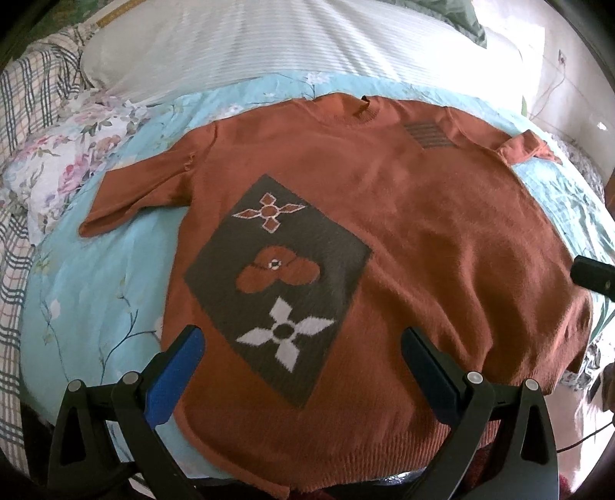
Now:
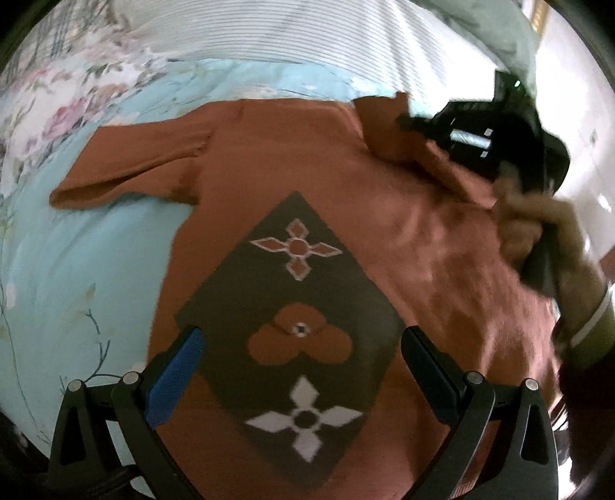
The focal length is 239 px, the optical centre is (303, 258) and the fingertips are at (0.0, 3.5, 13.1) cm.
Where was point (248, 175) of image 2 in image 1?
[226, 173]
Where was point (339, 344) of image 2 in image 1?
[308, 269]
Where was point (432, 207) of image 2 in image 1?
[392, 157]
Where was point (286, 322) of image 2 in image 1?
[263, 261]
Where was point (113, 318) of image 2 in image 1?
[139, 293]
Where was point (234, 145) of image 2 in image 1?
[214, 156]
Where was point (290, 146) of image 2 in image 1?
[257, 144]
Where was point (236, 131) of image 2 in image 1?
[215, 145]
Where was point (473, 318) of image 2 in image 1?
[445, 234]
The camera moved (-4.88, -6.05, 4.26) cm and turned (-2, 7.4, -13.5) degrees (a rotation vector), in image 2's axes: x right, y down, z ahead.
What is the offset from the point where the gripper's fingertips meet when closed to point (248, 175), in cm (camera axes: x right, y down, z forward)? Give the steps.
Match in image 1: (226, 173)
Lens distortion: too large to triangulate
Depth by eye ≈ 21.8 cm
Right of the camera ≈ -5.3 cm
Down from the camera ≈ -8.2 cm
Offset = (right, down, depth) - fingertips = (-5.3, -8.2, 21.8) - (0.0, 3.5, 13.1) = (-5.3, -11.7, 8.7) cm
If I closed now, would that point be between the fingertips? no
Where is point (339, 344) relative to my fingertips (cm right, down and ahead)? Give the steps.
Match in image 1: (308, 269)
Lens distortion: small
Corrected for the turn = (308, 269) rotated by (2, -7.4, 13.5) degrees = (276, 258)
Parallax in y = 258 - 344 = -86 px
Pixels from centre = 258 - 258 = 0 px
Depth = (focal length · move down - pixels from centre · move ahead) / parallax = (239 · (-6.05) - 0 · 4.26) / (-86) = (-1445.95 - 0) / (-86) = -1445.95 / (-86) = 16.8 cm
Right of the camera ≈ 2.7 cm
Down from the camera ≈ 6.4 cm
Offset = (right, down, depth) - fingertips = (2.7, 6.4, 16.8) - (0.0, 3.5, 13.1) = (2.7, 2.9, 3.7) cm
If I closed now, would that point be between the fingertips? no
